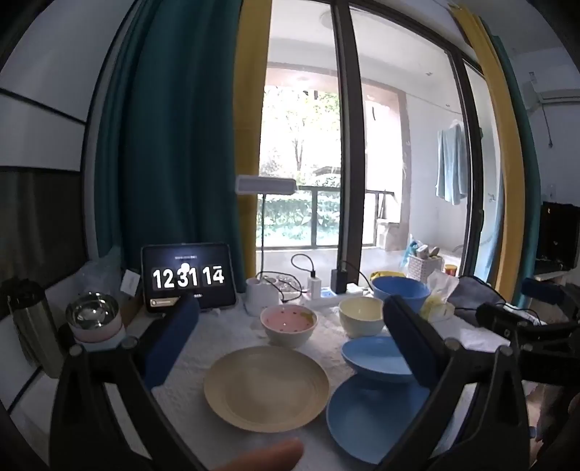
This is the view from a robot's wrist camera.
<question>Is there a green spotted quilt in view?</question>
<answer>No</answer>
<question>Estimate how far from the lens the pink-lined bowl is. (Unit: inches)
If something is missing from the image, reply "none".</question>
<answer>19 inches</answer>
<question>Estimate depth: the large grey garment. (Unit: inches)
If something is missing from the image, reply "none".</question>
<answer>none</answer>
